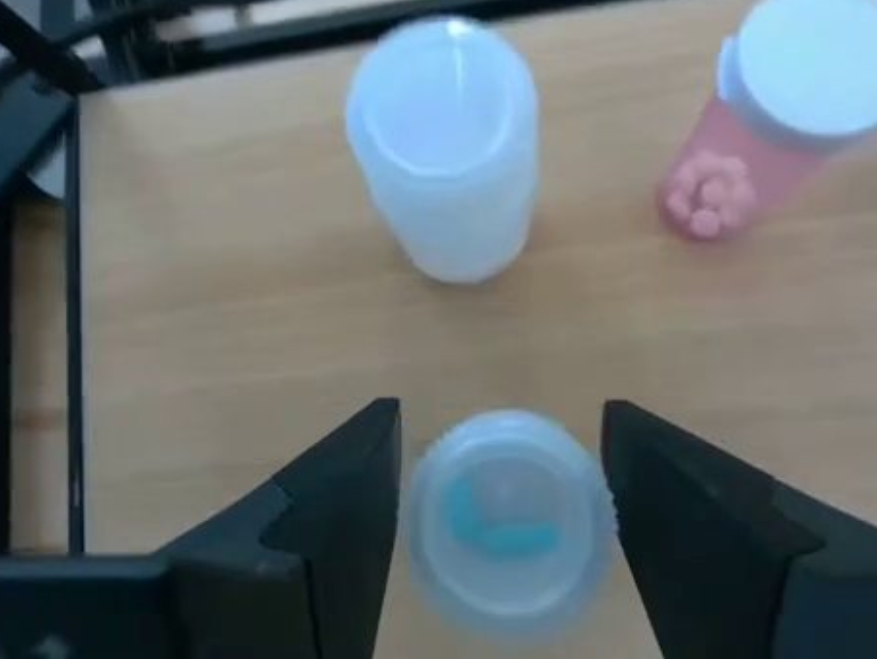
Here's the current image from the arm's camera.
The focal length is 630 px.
Can you tell me the distance from the gripper's fingers to the pink bottle @ (782,106)? Answer in centimeters. Leave out the unit. -> 6.7
What is the separation between the fingertips and the blue-teal medicine bottle @ (503,521)? Answer in centimeters. Leave out the unit. -> 2.1
Can you confirm the jaws are lined up with the white bottle @ (445,145) to within 3 centimetres? -> No
